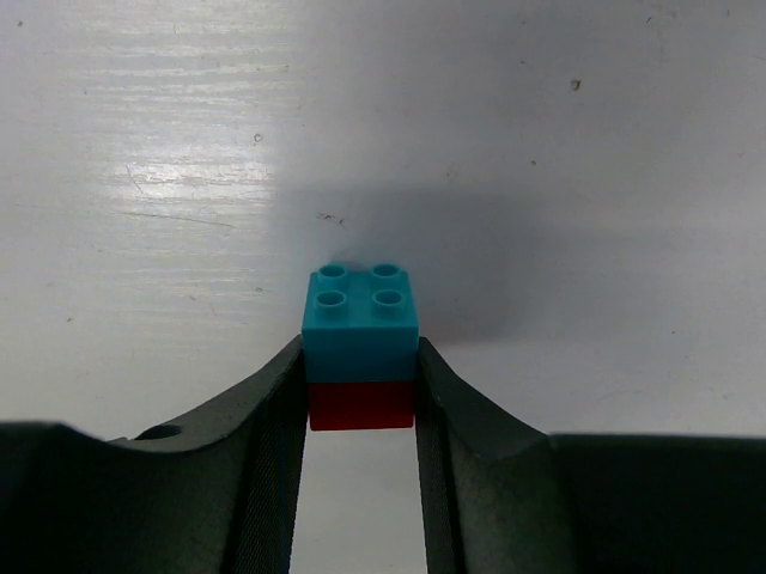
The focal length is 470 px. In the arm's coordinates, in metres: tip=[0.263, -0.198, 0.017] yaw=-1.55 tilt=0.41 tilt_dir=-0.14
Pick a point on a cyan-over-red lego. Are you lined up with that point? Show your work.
Cyan-over-red lego: pixel (362, 323)
Going straight down, the gripper lands at: (362, 345)
Offset right in the picture ≈ 0.000 m
Offset up in the picture ≈ 0.019 m
Picture right, in the arm's axes = (cos(yaw), sin(yaw)) = (cos(-1.55), sin(-1.55)) = (0.021, -1.000)
Picture up, in the arm's axes = (-sin(yaw), cos(yaw)) = (1.000, 0.021)
Move = offset right * picture right + offset up * picture up = 0.000 * (0.021, -1.000) + 0.019 * (1.000, 0.021) = (0.019, 0.000) m
New position = tip + move = (0.263, -0.198) + (0.019, 0.000) = (0.282, -0.198) m
Length of the move = sqrt(0.019^2 + 0.000^2) = 0.019 m
Lined up (within 0.02 m)? 0.019 < 0.02, so yes
